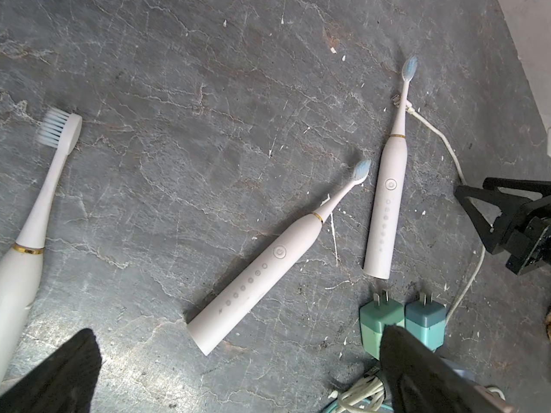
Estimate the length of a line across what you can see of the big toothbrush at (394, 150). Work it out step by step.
Physical span ~ 20.7 cm
Edge pixels: (375, 276), (408, 58)
Span in the image = sqrt((408 - 375)**2 + (276 - 58)**2) = 220 px
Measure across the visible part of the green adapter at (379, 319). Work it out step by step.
Physical span ~ 5.4 cm
Edge pixels: (362, 343), (394, 300)
Span in the image = sqrt((394 - 362)**2 + (343 - 300)**2) = 54 px
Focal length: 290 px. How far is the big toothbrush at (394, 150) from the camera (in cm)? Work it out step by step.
Depth = focal length * physical span / span in the image = 290 * 20.7 / 220 = 27.3 cm
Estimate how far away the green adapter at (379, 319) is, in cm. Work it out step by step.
Depth = focal length * physical span / span in the image = 290 * 5.4 / 54 = 29.0 cm
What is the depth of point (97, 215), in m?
0.191
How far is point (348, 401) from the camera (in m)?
0.284
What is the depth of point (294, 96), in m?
0.254
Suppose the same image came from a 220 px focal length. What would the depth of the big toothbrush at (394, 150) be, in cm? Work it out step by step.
Depth = focal length * physical span / span in the image = 220 * 20.7 / 220 = 20.7 cm
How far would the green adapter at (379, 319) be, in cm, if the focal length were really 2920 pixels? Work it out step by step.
Depth = focal length * physical span / span in the image = 2920 * 5.4 / 54 = 292.0 cm
